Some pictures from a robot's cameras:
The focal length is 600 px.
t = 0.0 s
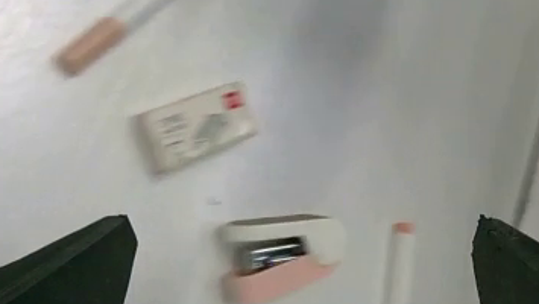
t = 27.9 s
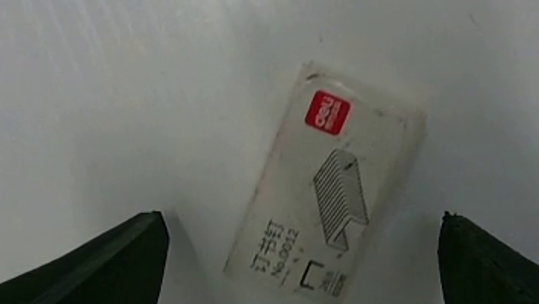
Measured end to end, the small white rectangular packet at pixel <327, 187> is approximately 5.3 centimeters.
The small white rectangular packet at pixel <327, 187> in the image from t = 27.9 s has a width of 2.9 centimeters.
